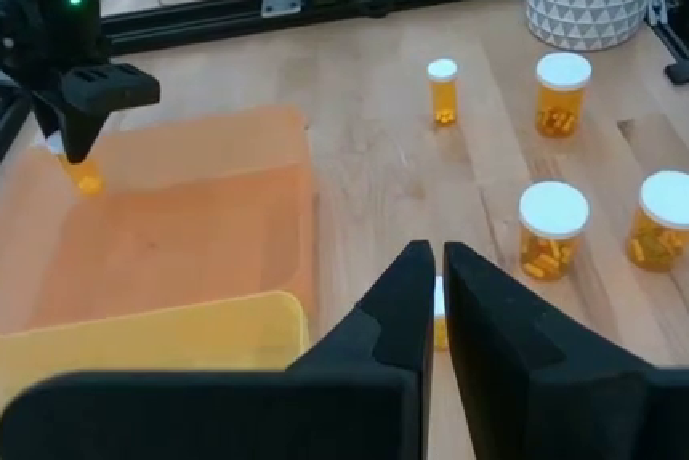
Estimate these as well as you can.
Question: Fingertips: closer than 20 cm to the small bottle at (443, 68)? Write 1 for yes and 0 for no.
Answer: 0

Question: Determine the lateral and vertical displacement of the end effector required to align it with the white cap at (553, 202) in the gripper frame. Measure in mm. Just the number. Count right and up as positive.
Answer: 97, -79

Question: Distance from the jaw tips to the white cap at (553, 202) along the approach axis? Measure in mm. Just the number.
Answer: 223

